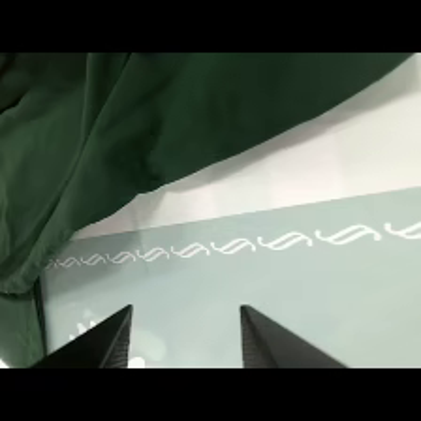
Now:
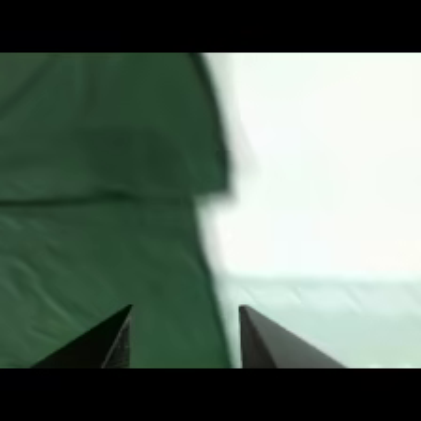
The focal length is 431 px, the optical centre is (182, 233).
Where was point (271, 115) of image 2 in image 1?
out of view
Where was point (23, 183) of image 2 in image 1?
[60, 136]
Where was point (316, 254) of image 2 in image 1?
[401, 171]
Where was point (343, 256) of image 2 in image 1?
out of view
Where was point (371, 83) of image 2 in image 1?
out of view
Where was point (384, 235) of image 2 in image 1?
out of view
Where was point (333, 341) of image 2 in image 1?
out of view
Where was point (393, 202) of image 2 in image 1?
out of view
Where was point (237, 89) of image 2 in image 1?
out of view
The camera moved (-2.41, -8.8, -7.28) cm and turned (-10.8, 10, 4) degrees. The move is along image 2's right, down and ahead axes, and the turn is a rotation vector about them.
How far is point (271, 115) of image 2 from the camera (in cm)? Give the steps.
Match in image 1: out of view, so can't triangulate
Depth ≈ 25.3 cm
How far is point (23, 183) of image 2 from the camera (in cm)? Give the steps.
Match in image 1: (60, 136)
Lens distortion: small
With the camera's turn undone = (60, 136) rotated by (10.8, -10, -4) degrees = (-48, 48)
Parallax in y = 48 − 183 = -135 px
Pixels from centre = 48 − 233 = -185 px
Depth = (focal length × move down − pixels from centre × move ahead) / parallax = (431 × (-8.8) − (-185) × (-7.28)) / (-135) = (-3792.8 − 1346.8) / (-135) = -5139.6 / (-135) = 38.1 cm
